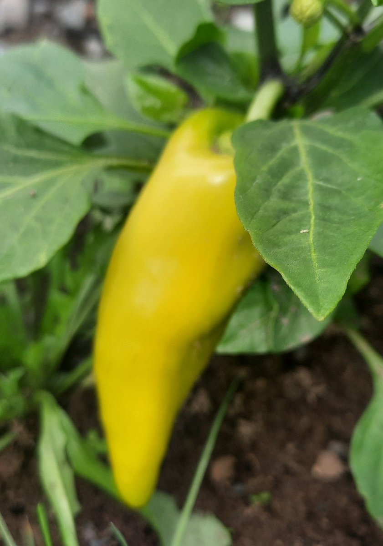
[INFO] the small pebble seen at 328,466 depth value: 280 mm
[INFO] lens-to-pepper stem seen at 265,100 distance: 262 mm
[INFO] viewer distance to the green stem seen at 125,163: 280 mm
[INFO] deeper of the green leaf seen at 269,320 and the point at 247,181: The green leaf seen at 269,320
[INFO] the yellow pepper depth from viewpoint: 241 mm
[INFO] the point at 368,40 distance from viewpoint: 252 mm
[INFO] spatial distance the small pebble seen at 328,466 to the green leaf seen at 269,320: 63 mm
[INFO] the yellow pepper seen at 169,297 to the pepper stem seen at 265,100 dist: 76 mm
